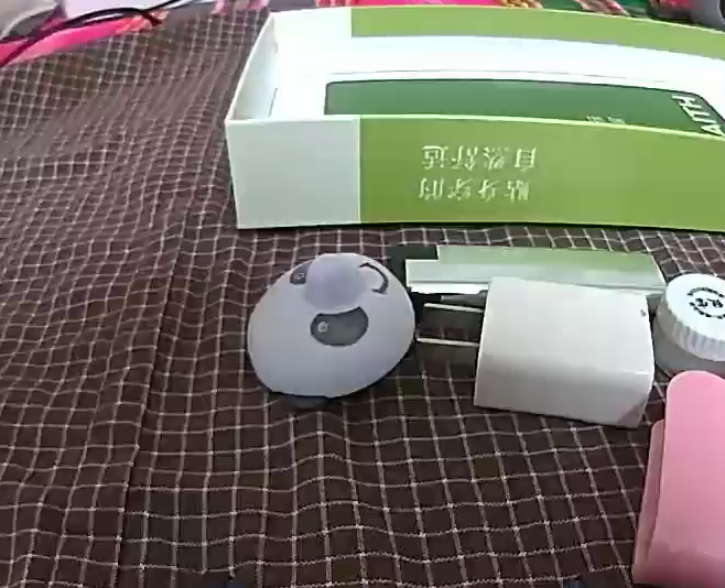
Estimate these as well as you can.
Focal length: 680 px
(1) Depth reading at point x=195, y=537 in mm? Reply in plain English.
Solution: The range from the camera to point x=195, y=537 is 126 millimeters.
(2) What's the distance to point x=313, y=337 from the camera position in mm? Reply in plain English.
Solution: The distance from the camera to point x=313, y=337 is 149 millimeters.
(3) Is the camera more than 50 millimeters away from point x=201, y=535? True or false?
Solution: True.
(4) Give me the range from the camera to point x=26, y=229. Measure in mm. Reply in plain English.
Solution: Point x=26, y=229 sits 226 millimeters from the camera.
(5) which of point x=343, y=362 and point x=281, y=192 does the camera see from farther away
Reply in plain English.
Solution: Checking point x=343, y=362 against point x=281, y=192, the farther from the camera turns out to be point x=281, y=192.
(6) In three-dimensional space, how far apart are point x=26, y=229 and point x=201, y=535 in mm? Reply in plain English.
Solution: In the real scene, point x=26, y=229 and point x=201, y=535 are separated by 153 millimeters, point to point.
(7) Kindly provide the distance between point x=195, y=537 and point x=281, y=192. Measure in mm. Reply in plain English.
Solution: Taking depth into account, point x=195, y=537 and point x=281, y=192 are 105 millimeters apart.
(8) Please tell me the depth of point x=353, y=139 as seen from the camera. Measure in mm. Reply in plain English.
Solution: The estimated depth of point x=353, y=139 from the camera is 187 millimeters.
